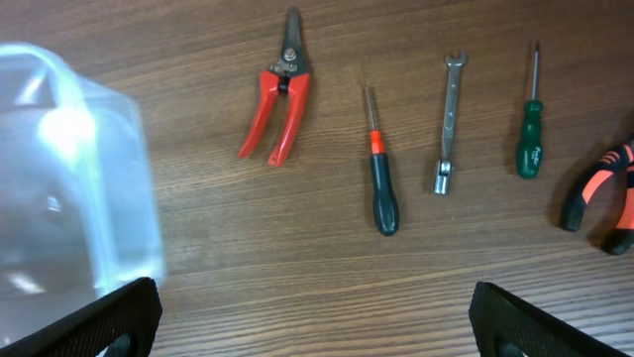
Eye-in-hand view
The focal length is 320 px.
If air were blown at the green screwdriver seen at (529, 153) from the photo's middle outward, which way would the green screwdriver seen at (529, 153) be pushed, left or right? right
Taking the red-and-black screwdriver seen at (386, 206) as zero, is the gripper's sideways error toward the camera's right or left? left
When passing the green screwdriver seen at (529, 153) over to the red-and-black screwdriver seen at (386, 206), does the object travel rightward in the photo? no
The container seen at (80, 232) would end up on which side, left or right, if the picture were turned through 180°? right
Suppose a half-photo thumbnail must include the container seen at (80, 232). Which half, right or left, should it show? left
